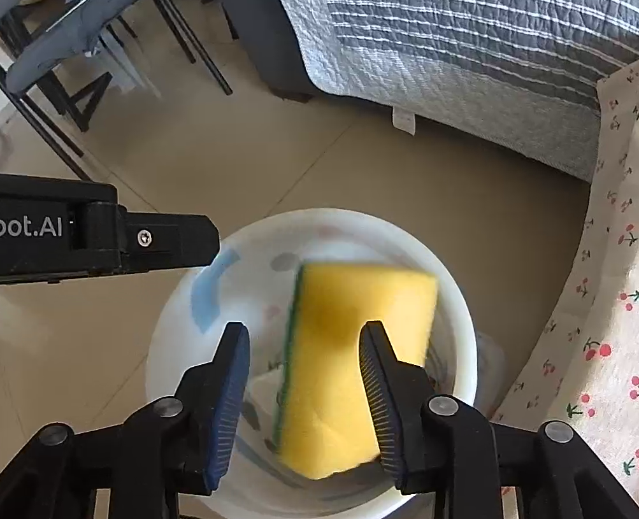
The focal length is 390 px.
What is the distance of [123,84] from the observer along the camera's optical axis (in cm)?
134.9

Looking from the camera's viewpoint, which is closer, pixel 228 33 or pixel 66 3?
pixel 228 33

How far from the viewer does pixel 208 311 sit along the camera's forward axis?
0.260 meters

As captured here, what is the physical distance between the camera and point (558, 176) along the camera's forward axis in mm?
521

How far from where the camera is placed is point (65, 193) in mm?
60

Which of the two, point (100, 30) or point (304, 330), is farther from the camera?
point (100, 30)

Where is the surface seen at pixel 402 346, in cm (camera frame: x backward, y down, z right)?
(-16.9, 3.9, 3.7)

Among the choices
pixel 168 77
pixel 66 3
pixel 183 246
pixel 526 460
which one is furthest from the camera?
pixel 66 3

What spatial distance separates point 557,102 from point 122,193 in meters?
0.945

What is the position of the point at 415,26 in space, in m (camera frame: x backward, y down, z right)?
(-0.420, -0.288, 0.123)

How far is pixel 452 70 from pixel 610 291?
388mm

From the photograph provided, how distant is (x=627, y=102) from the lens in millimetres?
243

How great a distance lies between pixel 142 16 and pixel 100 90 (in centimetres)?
96.4

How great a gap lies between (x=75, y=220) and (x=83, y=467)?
0.051 metres

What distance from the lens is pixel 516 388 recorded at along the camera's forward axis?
11.17 inches

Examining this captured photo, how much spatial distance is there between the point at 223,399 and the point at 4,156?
239.9 cm

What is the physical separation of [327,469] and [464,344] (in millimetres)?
87

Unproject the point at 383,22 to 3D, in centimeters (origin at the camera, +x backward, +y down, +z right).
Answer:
(-44.8, -31.1, 8.8)

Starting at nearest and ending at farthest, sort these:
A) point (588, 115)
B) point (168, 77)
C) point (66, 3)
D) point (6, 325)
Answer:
1. point (588, 115)
2. point (6, 325)
3. point (168, 77)
4. point (66, 3)

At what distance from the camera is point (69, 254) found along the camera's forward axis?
0.061 metres

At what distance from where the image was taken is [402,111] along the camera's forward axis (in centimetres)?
58.8

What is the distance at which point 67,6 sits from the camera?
1463mm

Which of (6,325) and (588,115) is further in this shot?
(6,325)
